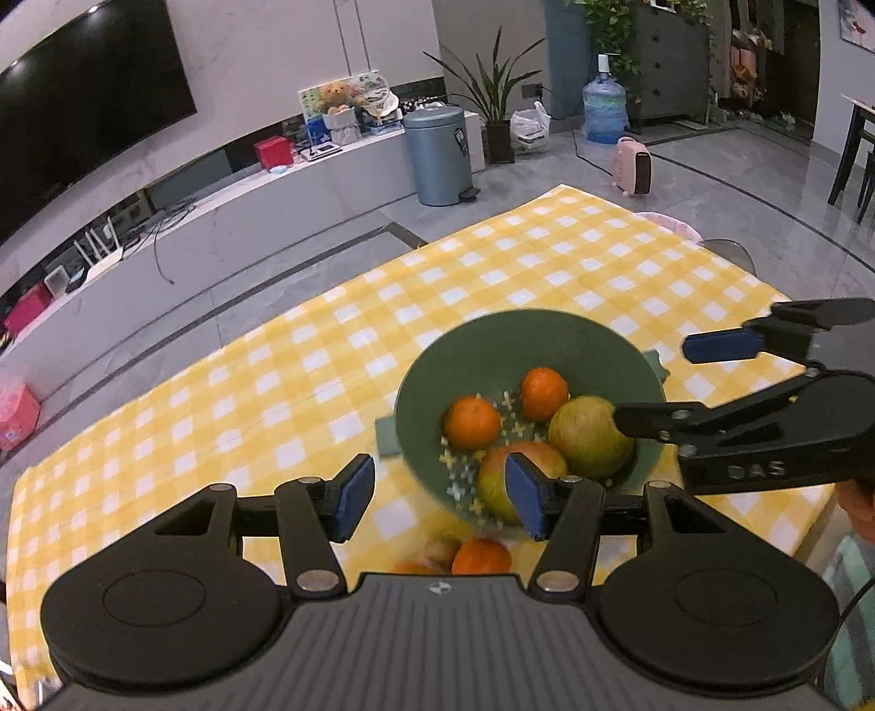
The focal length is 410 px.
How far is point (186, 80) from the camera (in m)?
1.057
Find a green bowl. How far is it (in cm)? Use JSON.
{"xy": [487, 354], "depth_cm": 36.2}
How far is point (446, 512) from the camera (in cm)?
31.4
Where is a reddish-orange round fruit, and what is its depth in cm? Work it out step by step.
Position in the image: (545, 388)
Edges: (523, 413), (559, 374)
Size in pixels = sqrt((559 - 523)^2 + (413 - 374)^2) = 53 px
Physical size: about 4.6 cm
Distance = focal length * physical size / size in pixels = 410 * 4.6 / 53 = 35.6 cm
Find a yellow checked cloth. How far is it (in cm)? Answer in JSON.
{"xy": [290, 401], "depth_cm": 42.3}
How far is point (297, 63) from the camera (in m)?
1.321
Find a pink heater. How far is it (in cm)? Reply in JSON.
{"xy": [630, 171], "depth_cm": 142.7}
